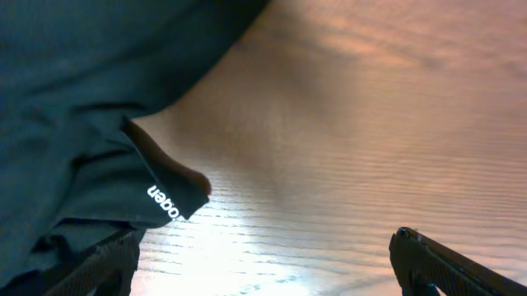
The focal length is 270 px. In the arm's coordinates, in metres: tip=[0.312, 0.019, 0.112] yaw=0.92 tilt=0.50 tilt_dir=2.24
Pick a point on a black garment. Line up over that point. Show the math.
Black garment: pixel (103, 58)
Spot straight below the gripper: (244, 193)
Error right in the picture ≈ -0.102 m
Error up in the picture ≈ 0.098 m
Picture right, in the arm's axes = (cos(yaw), sin(yaw)) = (cos(0.92), sin(0.92)) = (0.606, 0.796)
Picture up, in the arm's axes = (-sin(yaw), cos(yaw)) = (-0.796, 0.606)
Move = error right * picture right + error up * picture up = -0.102 * (0.606, 0.796) + 0.098 * (-0.796, 0.606) = (-0.140, -0.022) m
New position = tip + move = (0.312, 0.019) + (-0.140, -0.022) = (0.172, -0.003) m
Length of the move = sqrt((-0.140)^2 + (-0.022)^2) = 0.142 m
Already lined up (within 0.02 m)? 0.142 >= 0.02, so no
